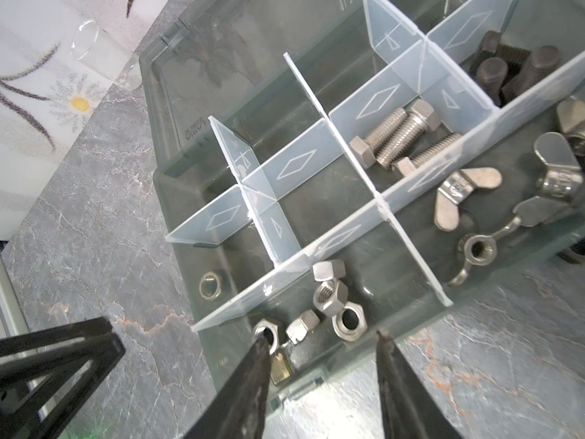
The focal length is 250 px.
the nut located at [267, 329] depth value (cm): 20.5
the surface at [178, 400] or the surface at [505, 382] farther away: surface at [178, 400]
viewer distance to the surface at [468, 319] (cm): 15.3
camera range to the surface at [88, 370] (cm): 16.1
